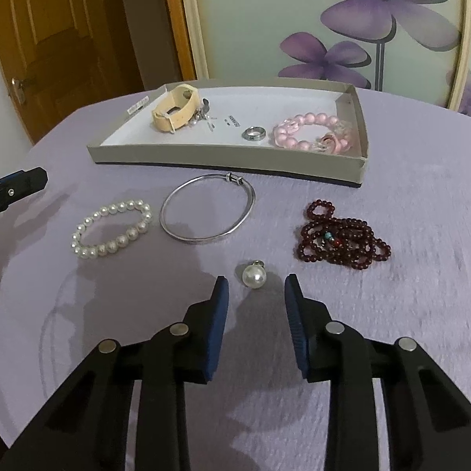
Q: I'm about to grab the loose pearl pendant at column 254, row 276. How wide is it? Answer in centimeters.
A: 1.4 cm
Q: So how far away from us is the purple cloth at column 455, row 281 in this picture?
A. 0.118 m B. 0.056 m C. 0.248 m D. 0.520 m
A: A
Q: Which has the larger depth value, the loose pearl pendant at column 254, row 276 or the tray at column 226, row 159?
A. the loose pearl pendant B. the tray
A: B
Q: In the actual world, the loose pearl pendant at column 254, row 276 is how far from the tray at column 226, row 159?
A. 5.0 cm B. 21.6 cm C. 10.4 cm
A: C
